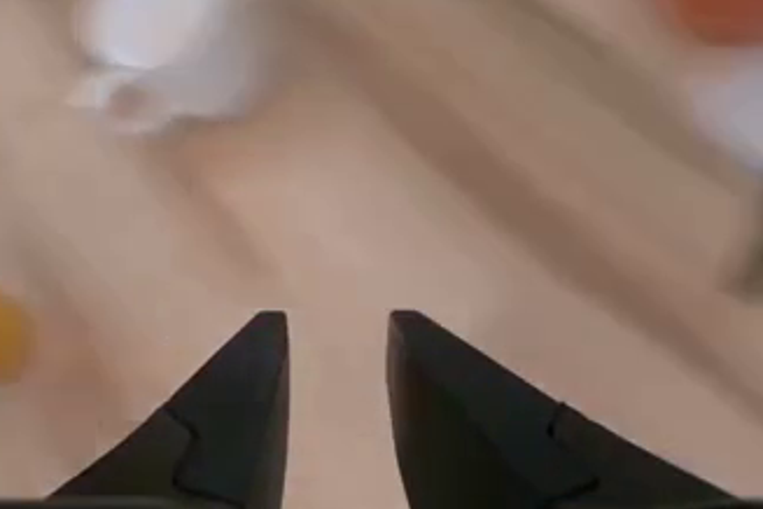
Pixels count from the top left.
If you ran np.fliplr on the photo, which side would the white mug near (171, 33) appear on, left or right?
right

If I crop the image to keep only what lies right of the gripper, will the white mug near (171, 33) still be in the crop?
no

